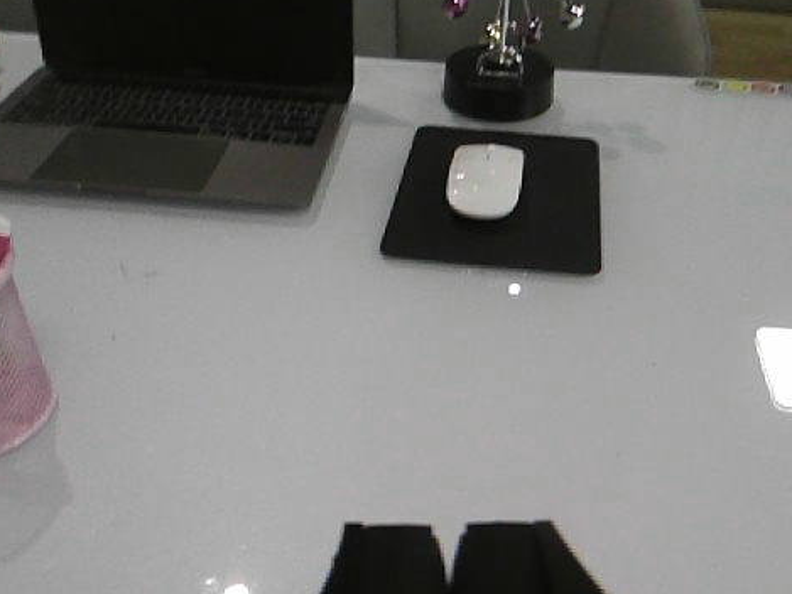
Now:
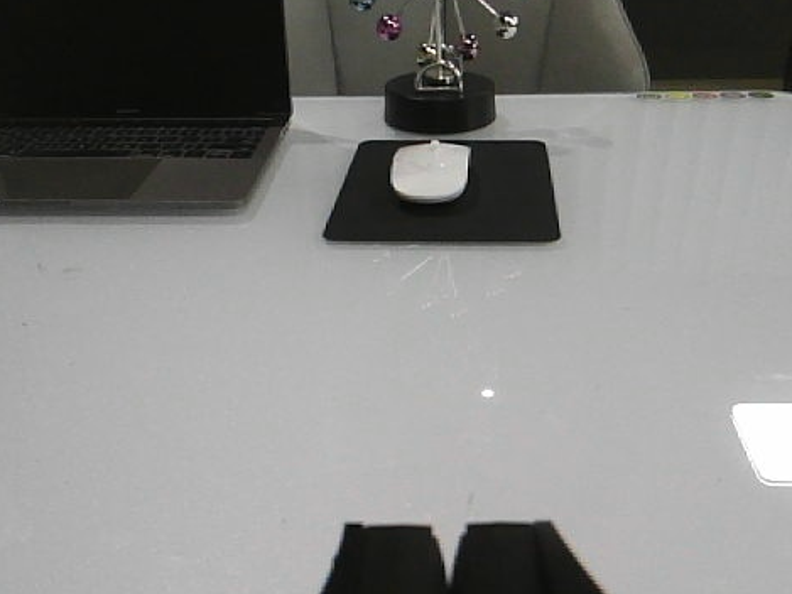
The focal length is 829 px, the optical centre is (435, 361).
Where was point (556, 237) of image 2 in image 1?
[597, 269]
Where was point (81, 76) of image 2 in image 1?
[151, 37]
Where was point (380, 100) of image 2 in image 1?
[440, 70]
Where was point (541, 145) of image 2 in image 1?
[594, 147]
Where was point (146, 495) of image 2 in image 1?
[226, 534]
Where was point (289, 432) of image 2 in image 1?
[347, 478]
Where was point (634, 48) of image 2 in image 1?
[699, 26]
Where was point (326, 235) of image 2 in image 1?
[383, 248]
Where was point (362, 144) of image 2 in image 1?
[420, 130]
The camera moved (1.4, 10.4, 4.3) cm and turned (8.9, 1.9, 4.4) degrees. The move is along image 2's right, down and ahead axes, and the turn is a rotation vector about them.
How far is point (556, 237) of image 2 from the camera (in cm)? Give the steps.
In image 1: (597, 269)
Lens distortion: small
Without the rotation = (597, 269) rotated by (-8.9, -1.9, -4.4) degrees = (565, 387)
Parallax in y = 387 − 237 = 150 px
Pixels from centre = 387 − 361 = 26 px
Depth = (focal length × move down − pixels from centre × move ahead) / parallax = (829 × 10.4 − 26 × 4.3) / 150 = (8621.6 − 111.8) / 150 = 8509.8 / 150 = 56.7 cm
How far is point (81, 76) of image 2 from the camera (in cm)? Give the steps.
In image 1: (151, 37)
Lens distortion: small
Without the rotation = (151, 37) rotated by (-8.9, -1.9, -4.4) degrees = (115, 198)
Parallax in y = 198 − 76 = 122 px
Pixels from centre = 198 − 361 = -163 px
Depth = (focal length × move down − pixels from centre × move ahead) / parallax = (829 × 10.4 − (-163) × 4.3) / 122 = (8621.6 − (-700.9)) / 122 = 9322.5 / 122 = 76.4 cm
